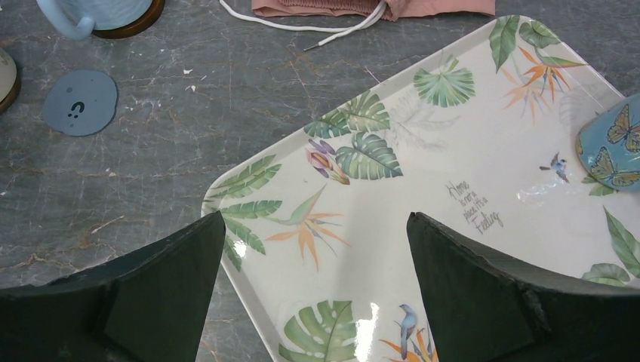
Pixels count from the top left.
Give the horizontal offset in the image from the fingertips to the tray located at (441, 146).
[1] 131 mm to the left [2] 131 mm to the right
2

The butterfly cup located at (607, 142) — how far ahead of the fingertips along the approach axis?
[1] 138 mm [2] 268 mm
1

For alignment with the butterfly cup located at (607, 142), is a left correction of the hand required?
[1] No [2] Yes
1

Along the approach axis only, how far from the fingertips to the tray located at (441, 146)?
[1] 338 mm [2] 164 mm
2

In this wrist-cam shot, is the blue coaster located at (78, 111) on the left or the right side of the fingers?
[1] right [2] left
2

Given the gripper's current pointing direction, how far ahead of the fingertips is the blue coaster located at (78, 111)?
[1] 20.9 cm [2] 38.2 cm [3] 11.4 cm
1

